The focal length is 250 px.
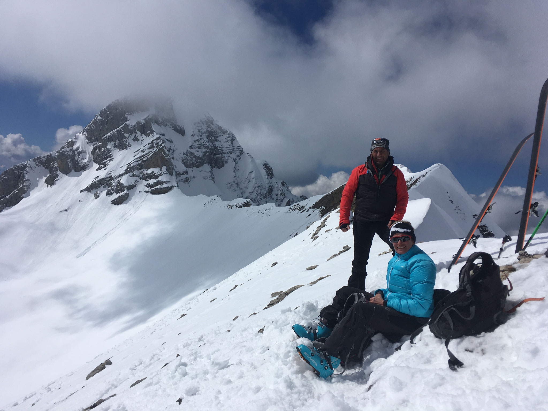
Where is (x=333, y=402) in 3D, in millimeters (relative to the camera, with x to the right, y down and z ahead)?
(579, 1934, 2494)

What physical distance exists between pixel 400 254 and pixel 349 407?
1741 millimetres

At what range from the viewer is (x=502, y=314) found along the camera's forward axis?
2.45 meters

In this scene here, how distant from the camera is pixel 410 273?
3.03 meters

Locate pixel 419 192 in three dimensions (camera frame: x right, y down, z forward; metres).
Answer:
(7.56, -0.66, 13.17)

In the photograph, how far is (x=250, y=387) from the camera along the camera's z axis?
3.28 meters

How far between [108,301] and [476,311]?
31.5m

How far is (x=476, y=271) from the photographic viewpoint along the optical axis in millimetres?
2463

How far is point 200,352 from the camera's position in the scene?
5234 millimetres

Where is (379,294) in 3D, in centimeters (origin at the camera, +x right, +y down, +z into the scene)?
(133, 113, 321)

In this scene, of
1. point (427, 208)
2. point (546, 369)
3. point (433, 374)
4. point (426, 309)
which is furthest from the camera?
point (427, 208)

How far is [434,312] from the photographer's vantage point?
8.70 feet

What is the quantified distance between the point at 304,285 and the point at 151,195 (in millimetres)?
70346

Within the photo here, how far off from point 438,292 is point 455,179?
16.4 meters

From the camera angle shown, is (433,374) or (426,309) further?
(426,309)

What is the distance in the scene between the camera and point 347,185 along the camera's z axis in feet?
15.4

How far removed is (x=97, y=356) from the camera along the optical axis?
14008 millimetres

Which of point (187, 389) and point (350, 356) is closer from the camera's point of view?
point (350, 356)

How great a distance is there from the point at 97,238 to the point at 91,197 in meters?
27.7

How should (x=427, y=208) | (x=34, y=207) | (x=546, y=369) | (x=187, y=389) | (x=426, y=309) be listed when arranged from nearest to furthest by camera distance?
(x=546, y=369) → (x=426, y=309) → (x=187, y=389) → (x=427, y=208) → (x=34, y=207)

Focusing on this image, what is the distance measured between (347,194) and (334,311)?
215cm

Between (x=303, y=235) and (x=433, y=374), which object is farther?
(x=303, y=235)

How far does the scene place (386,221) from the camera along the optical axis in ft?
14.4
